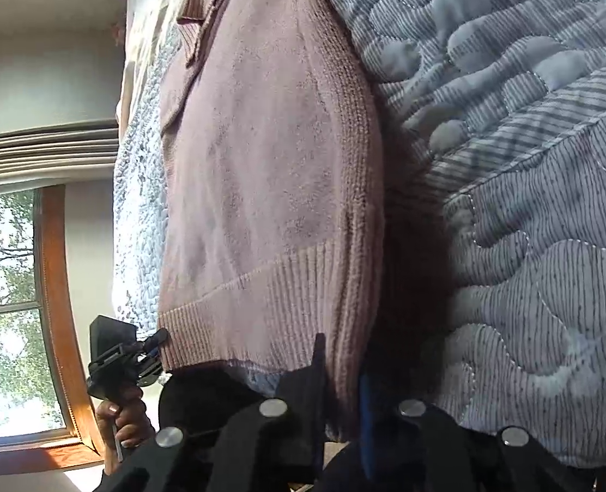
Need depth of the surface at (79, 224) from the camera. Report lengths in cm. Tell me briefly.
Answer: The surface at (79, 224) sits 149.5 cm from the camera.
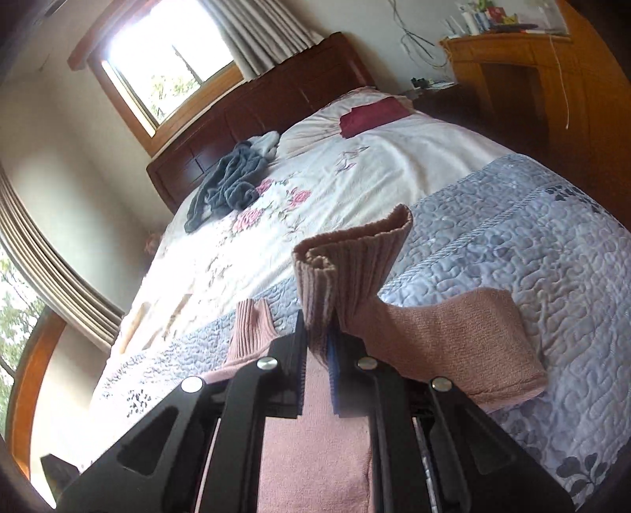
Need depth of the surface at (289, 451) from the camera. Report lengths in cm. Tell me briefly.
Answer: The surface at (289, 451) sits 23.9 cm from the camera.
